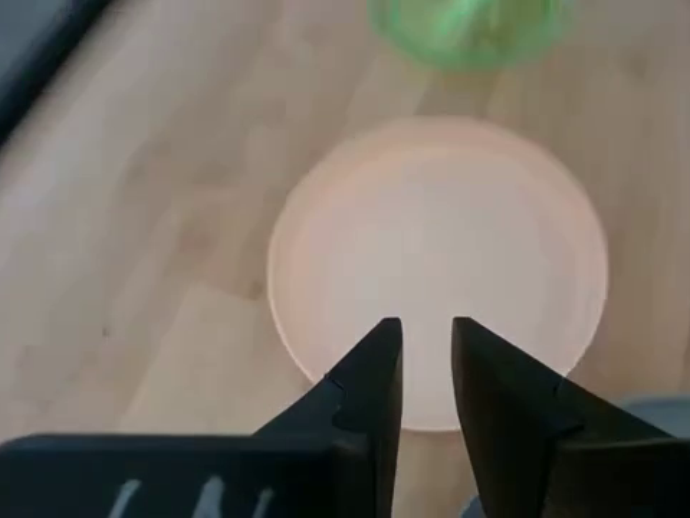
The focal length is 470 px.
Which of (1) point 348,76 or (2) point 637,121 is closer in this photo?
(2) point 637,121

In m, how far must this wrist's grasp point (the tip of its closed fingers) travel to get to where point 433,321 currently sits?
0.16

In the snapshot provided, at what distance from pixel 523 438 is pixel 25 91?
474 mm

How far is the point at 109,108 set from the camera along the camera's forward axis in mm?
390

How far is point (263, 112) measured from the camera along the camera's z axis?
357 mm

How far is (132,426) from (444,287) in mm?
201

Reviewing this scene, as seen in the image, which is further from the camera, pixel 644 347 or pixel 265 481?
pixel 644 347

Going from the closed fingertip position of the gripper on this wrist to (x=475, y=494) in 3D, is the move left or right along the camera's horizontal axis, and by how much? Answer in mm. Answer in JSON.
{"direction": "right", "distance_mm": 47}

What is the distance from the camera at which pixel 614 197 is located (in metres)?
0.28

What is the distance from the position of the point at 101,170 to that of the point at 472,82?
284 mm

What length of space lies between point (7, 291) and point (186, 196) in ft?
0.45

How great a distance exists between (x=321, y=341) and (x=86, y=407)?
0.486 feet

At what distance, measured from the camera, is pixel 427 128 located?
1.062 feet

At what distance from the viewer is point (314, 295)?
290 mm

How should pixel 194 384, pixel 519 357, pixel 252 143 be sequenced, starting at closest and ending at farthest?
pixel 519 357
pixel 194 384
pixel 252 143

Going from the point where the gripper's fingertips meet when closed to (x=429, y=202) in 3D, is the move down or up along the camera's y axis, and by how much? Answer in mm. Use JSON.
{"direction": "up", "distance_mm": 57}

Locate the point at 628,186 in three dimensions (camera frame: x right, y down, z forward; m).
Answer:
(0.178, -0.046, 0.278)

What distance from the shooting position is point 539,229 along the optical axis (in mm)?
278

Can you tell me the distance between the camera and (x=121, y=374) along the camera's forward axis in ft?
0.97

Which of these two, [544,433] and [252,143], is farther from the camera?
[252,143]

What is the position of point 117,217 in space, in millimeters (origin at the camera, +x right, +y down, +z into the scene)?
(-161, -29, 344)

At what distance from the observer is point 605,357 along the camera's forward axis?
0.24 metres

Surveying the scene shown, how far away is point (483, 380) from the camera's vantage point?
82 millimetres

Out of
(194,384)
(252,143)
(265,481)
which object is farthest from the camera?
(252,143)

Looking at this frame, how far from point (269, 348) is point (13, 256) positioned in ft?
0.69

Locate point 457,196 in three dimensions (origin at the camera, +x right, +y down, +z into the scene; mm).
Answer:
(74, -40, 298)

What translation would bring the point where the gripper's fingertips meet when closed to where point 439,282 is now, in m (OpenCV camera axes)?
(0.038, -0.006, 0.169)
